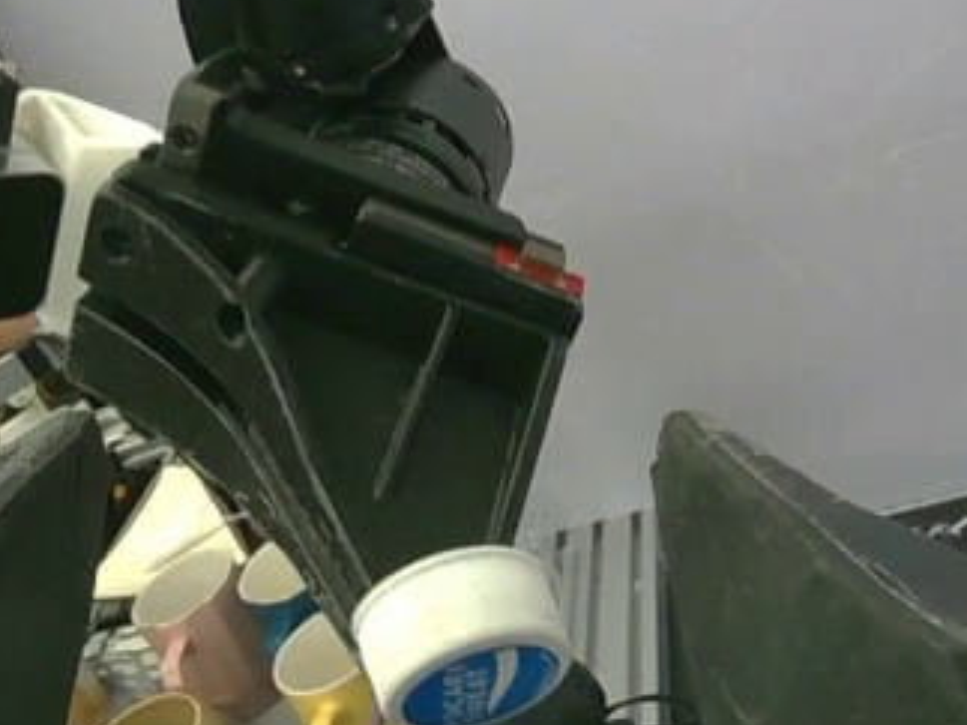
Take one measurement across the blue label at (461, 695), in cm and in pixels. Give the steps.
Physical span ≈ 2.5 cm
Opposite edges: (402, 715), (562, 662)
Apparent span = sqrt((562 - 402)^2 + (715 - 662)^2) = 169 px
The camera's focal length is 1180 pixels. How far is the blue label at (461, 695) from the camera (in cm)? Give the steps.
Depth = focal length * physical span / apparent span = 1180 * 2.5 / 169 = 17.5 cm
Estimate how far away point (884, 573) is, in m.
0.089
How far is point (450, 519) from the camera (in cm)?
21.0
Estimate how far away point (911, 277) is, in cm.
75.7
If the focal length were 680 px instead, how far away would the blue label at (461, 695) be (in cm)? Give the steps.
Depth = focal length * physical span / apparent span = 680 * 2.5 / 169 = 10.1 cm
